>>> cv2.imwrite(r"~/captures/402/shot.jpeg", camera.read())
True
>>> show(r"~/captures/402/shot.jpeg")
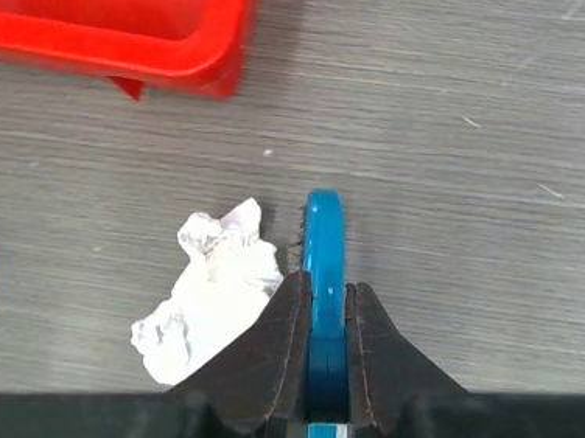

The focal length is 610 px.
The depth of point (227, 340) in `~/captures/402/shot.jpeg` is 10.6in.
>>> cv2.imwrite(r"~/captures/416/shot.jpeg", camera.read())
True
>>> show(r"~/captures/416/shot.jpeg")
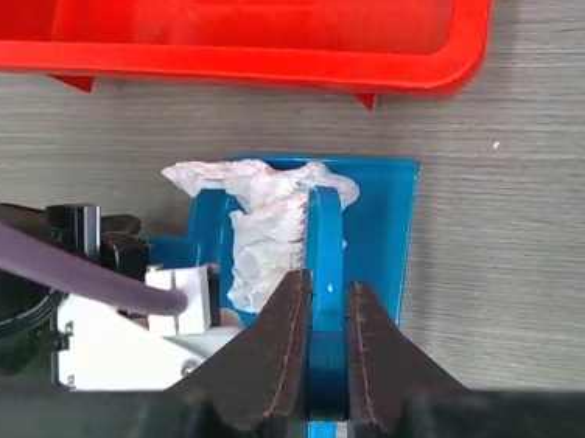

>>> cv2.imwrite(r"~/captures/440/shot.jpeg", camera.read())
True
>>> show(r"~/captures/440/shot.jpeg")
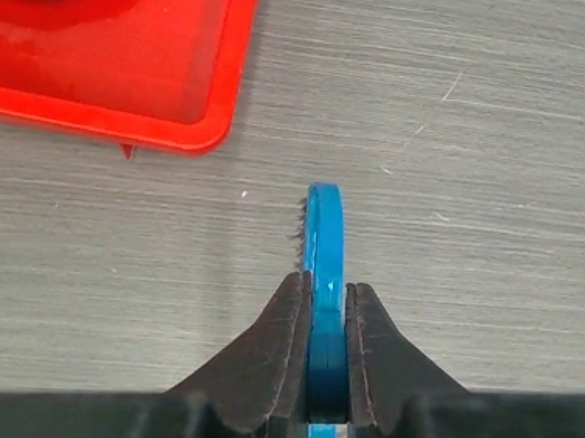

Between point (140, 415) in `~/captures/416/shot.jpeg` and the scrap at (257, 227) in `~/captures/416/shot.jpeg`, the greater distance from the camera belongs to the scrap at (257, 227) in `~/captures/416/shot.jpeg`.
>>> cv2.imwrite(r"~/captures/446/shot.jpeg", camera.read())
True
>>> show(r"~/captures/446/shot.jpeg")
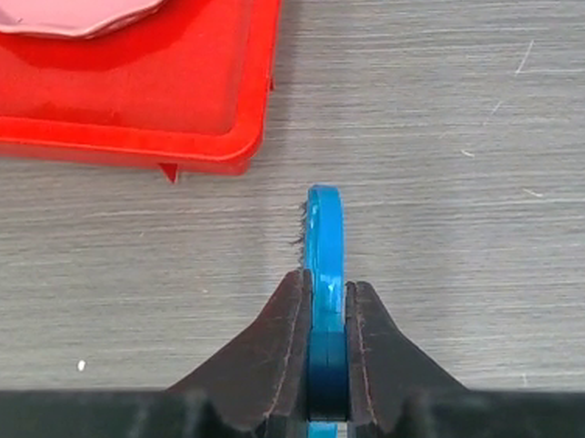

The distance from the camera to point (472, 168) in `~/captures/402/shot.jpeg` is 10.8in.
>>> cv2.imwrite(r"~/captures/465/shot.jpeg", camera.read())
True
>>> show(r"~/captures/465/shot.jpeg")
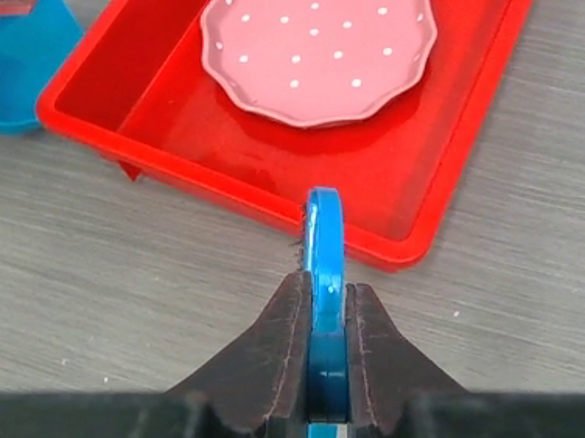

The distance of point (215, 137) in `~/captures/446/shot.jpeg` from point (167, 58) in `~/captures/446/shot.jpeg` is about 4.9in.
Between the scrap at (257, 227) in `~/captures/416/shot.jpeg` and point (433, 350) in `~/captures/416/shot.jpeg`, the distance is 4.1in.
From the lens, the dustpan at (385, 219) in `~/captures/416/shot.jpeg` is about 11.6in away.
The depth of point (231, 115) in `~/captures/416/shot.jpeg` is 13.6in.
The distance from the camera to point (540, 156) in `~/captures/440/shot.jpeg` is 16.5in.
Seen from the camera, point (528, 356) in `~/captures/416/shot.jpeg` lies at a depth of 10.9in.
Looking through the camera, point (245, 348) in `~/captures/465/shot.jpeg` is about 3.8in away.
